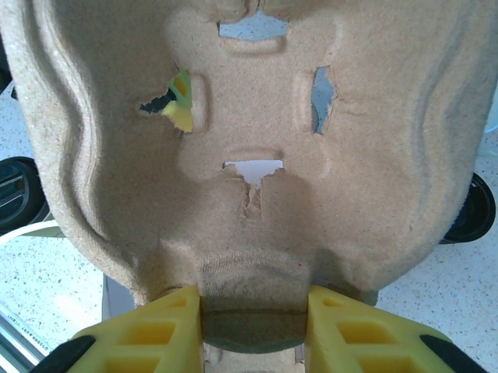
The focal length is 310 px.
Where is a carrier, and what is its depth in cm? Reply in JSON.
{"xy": [249, 116], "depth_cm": 10.9}
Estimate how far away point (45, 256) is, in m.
0.41
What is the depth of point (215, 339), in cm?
8.5
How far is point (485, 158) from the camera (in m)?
0.41
